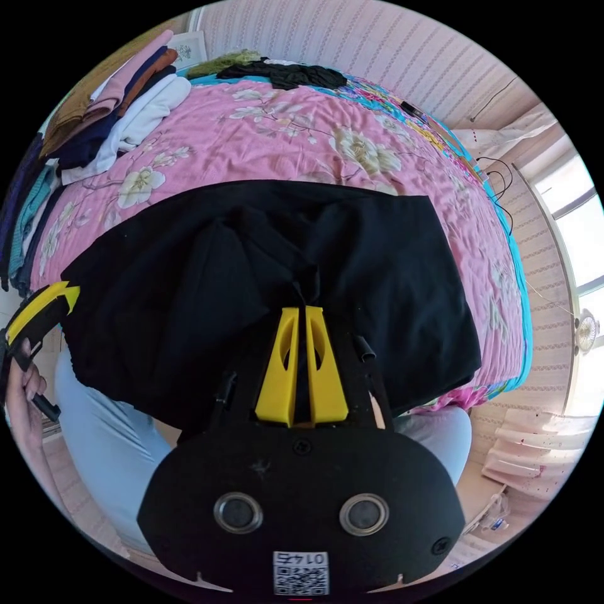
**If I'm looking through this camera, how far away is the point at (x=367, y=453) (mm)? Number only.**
40

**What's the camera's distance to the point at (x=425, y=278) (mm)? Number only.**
144

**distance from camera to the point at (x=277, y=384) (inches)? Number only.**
2.7

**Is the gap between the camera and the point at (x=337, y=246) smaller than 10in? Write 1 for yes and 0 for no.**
1

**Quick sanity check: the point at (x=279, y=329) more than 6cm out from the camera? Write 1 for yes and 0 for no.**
1

